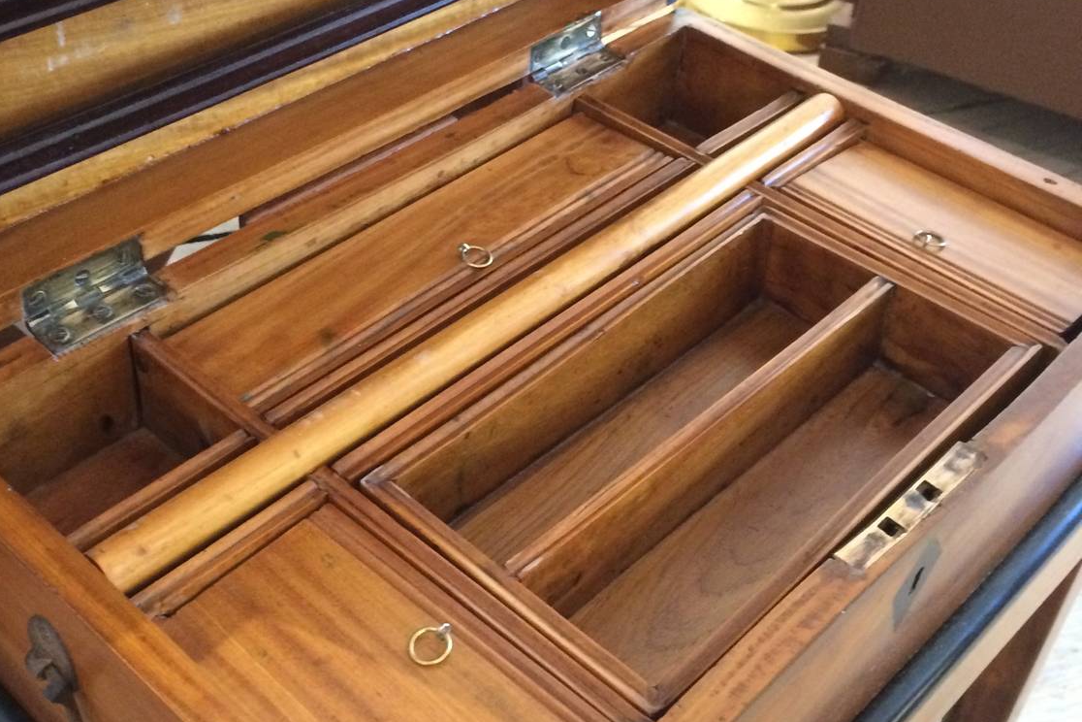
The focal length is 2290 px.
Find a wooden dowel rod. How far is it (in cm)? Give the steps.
Location: (442, 359)
Edges: (105, 571), (839, 108)
Apparent size = √((839 − 105)² + (571 − 108)²) = 868 px
True size ≈ 42.6 cm
Distance from the camera = focal length × true size ÷ apparent size = 2290 × 42.6 ÷ 868 = 112.4 cm
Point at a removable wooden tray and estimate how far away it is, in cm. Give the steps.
Location: (700, 446)
Edges: (457, 561), (973, 322)
Apparent size = √((973 − 457)² + (561 − 322)²) = 569 px
True size ≈ 29.1 cm
Distance from the camera = focal length × true size ÷ apparent size = 2290 × 29.1 ÷ 569 = 117.1 cm
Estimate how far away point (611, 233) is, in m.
1.216
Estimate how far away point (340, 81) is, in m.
1.259
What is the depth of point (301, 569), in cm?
103.9
